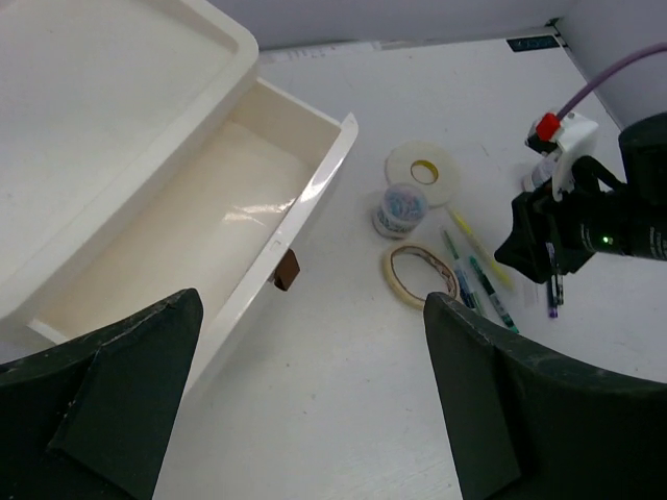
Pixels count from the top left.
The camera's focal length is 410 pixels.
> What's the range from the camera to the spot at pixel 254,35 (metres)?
around 0.638 metres
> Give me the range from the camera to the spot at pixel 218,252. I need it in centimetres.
around 33.8 centimetres
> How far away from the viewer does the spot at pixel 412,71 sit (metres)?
around 0.681 metres
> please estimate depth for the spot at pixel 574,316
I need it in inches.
around 21.5 inches
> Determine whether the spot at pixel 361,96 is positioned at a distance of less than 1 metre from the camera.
yes
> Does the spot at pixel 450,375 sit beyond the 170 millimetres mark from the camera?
no
